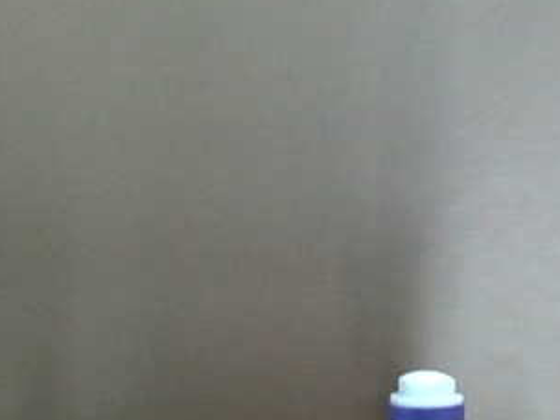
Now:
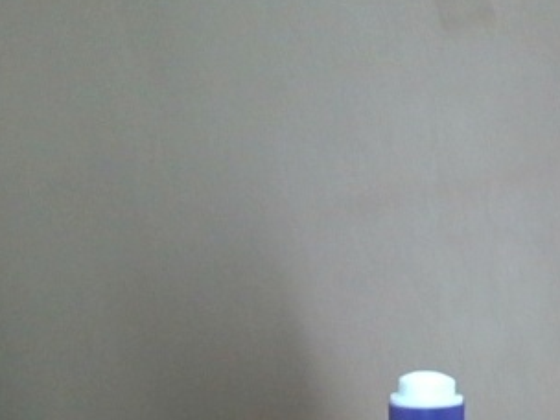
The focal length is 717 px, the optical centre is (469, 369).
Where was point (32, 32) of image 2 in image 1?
[91, 379]
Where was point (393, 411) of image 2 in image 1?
moved
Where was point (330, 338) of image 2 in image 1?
out of view
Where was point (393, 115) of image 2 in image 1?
out of view
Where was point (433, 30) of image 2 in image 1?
out of view
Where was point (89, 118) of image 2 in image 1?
out of view
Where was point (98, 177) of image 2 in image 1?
out of view
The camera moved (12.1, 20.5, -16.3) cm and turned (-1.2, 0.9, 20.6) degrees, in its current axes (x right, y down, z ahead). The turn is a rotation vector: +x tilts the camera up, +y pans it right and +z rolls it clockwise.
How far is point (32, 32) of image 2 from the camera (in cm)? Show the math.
Match in image 1: (91, 379)
Lens distortion: too large to triangulate
Estimated depth ≈ 35.6 cm
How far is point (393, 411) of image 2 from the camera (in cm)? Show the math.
Match in image 1: it moved, so can't triangulate
Estimated depth ≈ 14.9 cm
